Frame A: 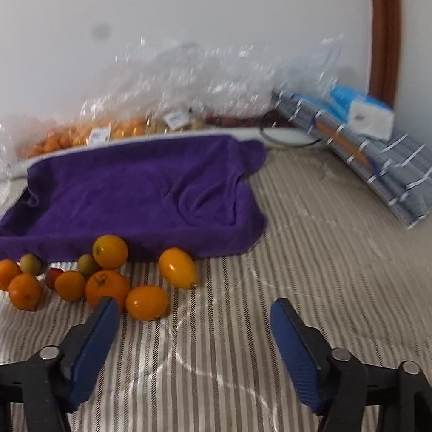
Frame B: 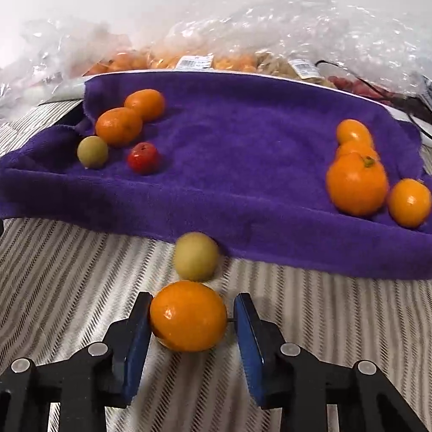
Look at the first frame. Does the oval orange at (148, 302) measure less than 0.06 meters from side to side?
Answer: yes
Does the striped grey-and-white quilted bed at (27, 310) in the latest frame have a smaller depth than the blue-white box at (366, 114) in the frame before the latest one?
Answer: yes
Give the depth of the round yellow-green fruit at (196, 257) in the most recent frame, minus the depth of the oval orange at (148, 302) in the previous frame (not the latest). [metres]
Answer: -0.083 meters
